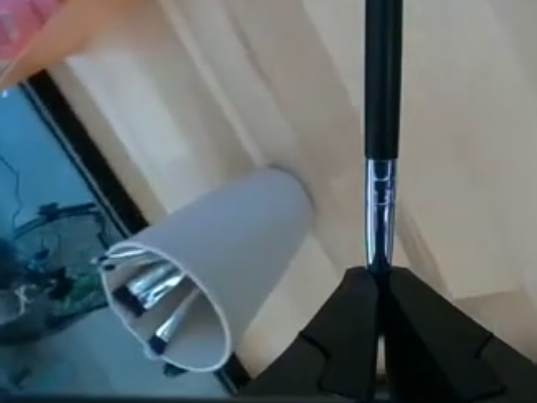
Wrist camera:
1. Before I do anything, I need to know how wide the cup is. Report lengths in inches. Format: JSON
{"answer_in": 3.0}
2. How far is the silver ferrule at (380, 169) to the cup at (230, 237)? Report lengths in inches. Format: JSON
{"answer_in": 7.9}
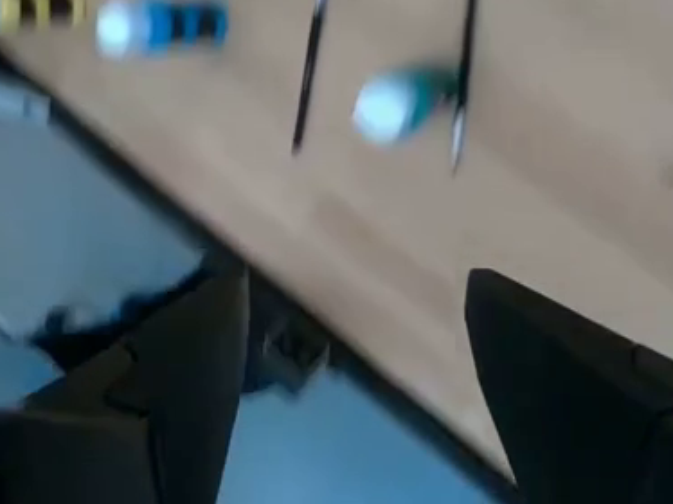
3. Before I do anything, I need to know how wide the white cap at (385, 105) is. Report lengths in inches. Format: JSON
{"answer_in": 1.1}
